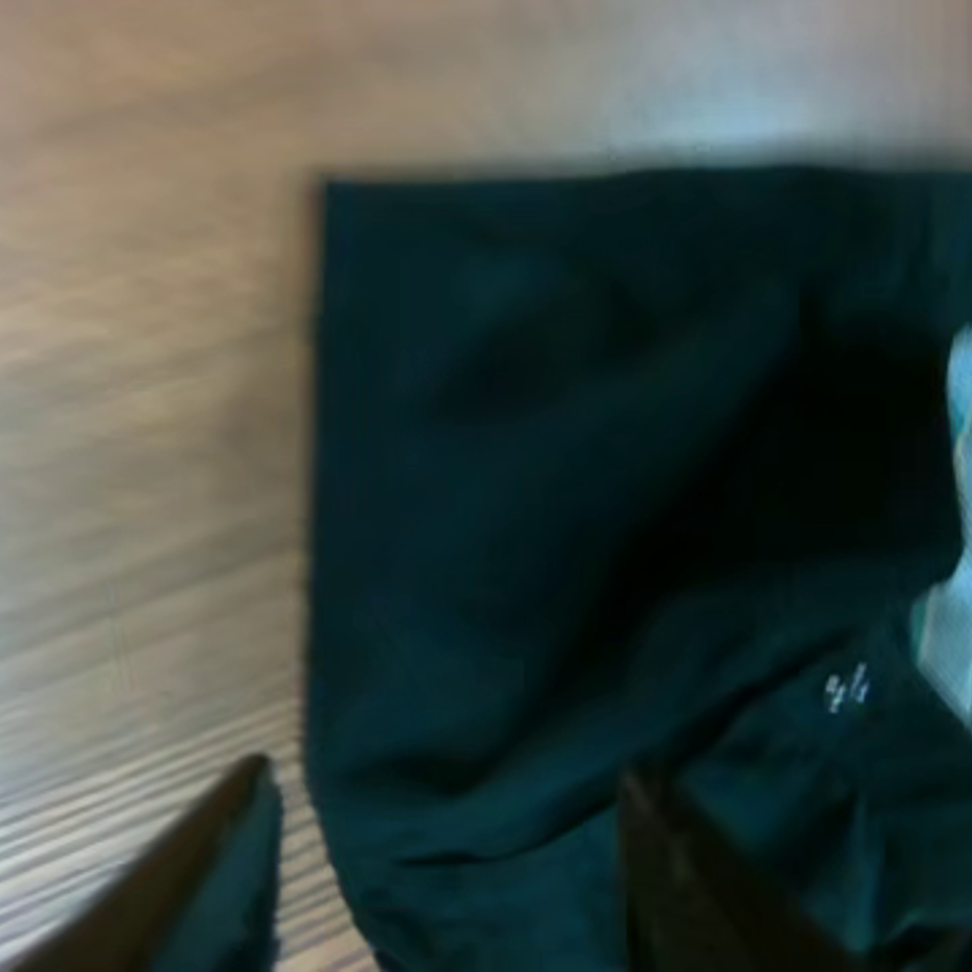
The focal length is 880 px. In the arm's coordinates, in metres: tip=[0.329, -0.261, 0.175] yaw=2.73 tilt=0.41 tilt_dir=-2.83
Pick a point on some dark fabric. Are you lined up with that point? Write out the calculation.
Dark fabric: at (635, 495)
Spot straight below the gripper: (260, 487)
Error right in the picture ≈ 0.125 m
Error up in the picture ≈ -0.007 m
Picture right, in the arm's axes = (cos(yaw), sin(yaw)) = (cos(2.73), sin(2.73)) = (-0.916, 0.400)
Picture up, in the arm's axes = (-sin(yaw), cos(yaw)) = (-0.400, -0.916)
Move = error right * picture right + error up * picture up = 0.125 * (-0.916, 0.400) + (-0.007) * (-0.400, -0.916) = (-0.112, 0.056) m
Goal = tip + move = (0.329, -0.261) + (-0.112, 0.056) = (0.217, -0.205) m
Distance to move = sqrt((-0.112)^2 + 0.056^2) = 0.125 m
Lined up (within 0.02 m)? 0.125 >= 0.02, so no
